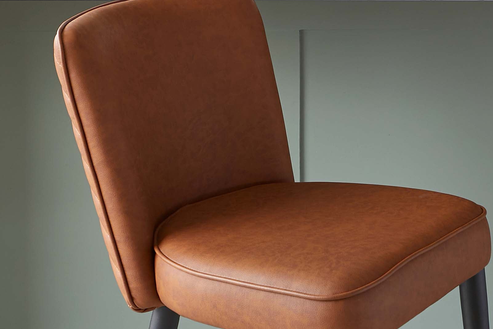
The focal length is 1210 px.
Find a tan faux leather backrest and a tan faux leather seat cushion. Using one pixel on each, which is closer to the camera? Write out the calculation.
Tan faux leather backrest: at (167, 114), depth ≈ 188.1 cm
Tan faux leather seat cushion: at (318, 260), depth ≈ 168.7 cm
Compare the depths: 168.7 < 188.1
Answer: tan faux leather seat cushion
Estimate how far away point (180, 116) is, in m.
1.905
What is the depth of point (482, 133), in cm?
253.4
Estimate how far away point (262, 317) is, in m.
1.682
